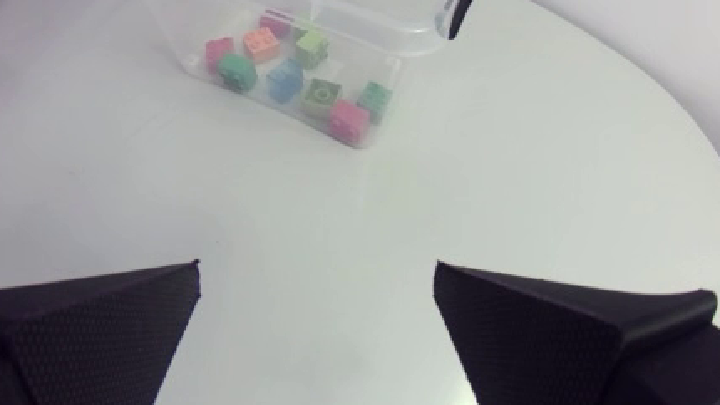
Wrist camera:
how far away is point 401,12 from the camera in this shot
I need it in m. 0.360 meters
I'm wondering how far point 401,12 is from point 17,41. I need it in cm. 59.3 centimeters
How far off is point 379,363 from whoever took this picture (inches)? 11.4 inches
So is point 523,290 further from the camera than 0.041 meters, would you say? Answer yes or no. yes
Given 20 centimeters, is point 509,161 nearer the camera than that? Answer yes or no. no
